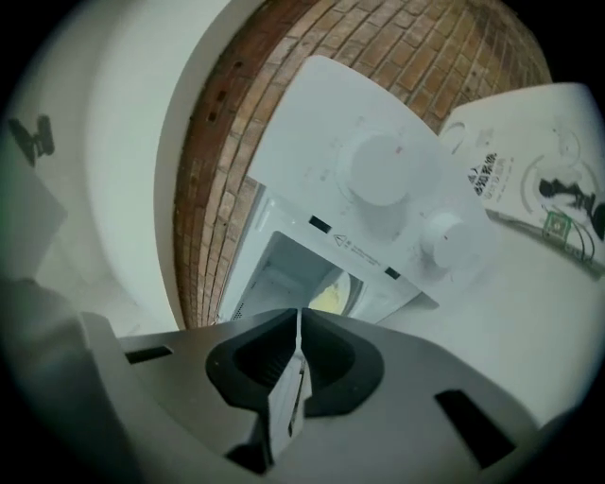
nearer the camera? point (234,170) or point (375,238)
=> Point (375,238).
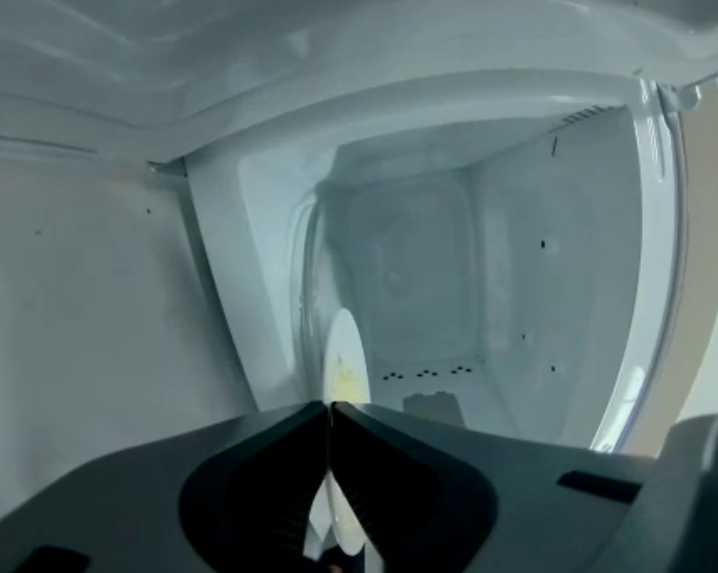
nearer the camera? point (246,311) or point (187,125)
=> Point (187,125).
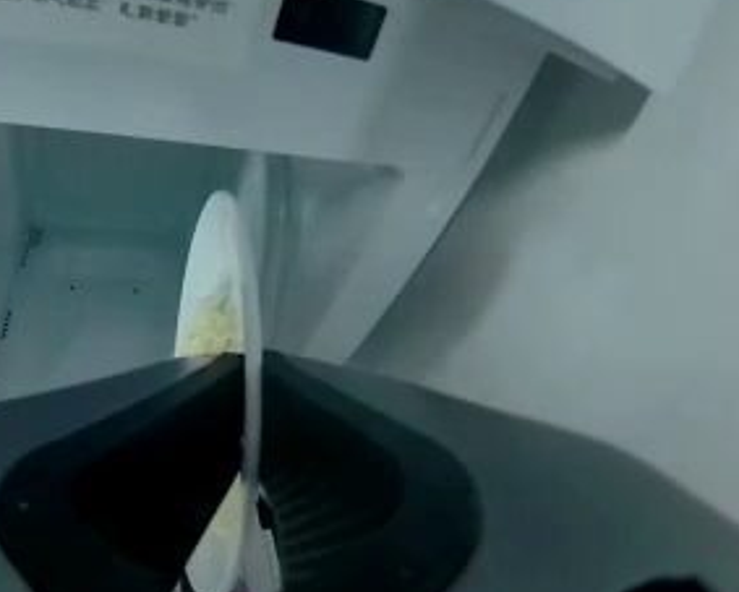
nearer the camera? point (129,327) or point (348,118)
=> Point (348,118).
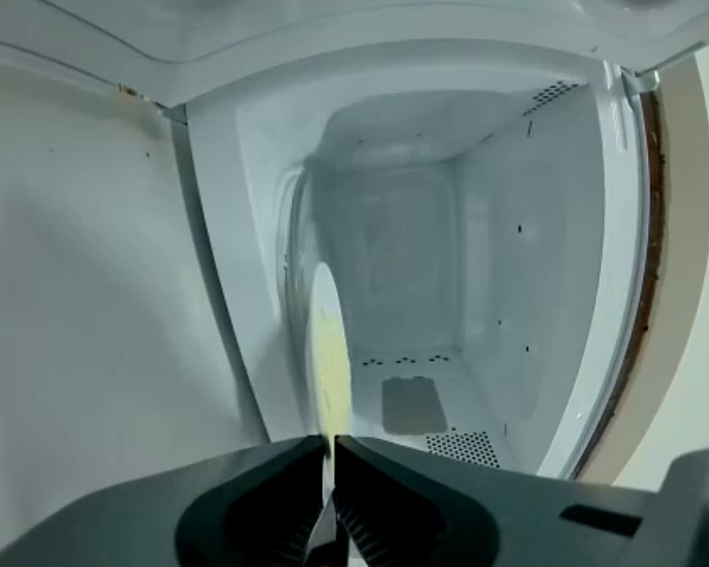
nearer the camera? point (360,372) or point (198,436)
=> Point (198,436).
